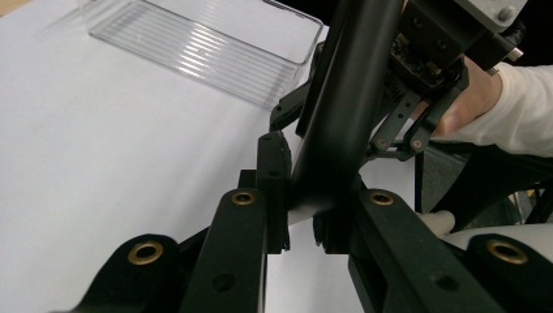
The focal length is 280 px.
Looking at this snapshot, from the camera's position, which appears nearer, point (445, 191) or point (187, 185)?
point (187, 185)

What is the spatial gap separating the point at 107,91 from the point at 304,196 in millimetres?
295

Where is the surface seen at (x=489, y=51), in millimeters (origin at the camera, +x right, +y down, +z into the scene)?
(124, -61, 163)

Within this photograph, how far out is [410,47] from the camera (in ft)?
0.623

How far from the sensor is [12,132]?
0.247m

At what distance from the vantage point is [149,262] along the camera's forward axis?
57 millimetres

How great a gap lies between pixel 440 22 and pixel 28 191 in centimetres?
31.5

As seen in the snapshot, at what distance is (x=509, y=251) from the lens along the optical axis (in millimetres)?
62

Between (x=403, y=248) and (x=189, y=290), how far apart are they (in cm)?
4.3

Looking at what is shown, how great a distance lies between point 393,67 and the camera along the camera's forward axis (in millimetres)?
193

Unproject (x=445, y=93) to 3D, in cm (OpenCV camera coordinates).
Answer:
(11.1, -4.2, 18.5)

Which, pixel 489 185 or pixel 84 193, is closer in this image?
pixel 84 193

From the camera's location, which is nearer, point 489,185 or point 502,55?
point 502,55

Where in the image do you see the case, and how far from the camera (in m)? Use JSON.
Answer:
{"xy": [346, 103], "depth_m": 0.068}

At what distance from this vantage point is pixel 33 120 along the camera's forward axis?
0.257m

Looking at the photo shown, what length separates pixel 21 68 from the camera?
0.286 meters

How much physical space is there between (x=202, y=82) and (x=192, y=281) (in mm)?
310

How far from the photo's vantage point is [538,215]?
1.039 meters
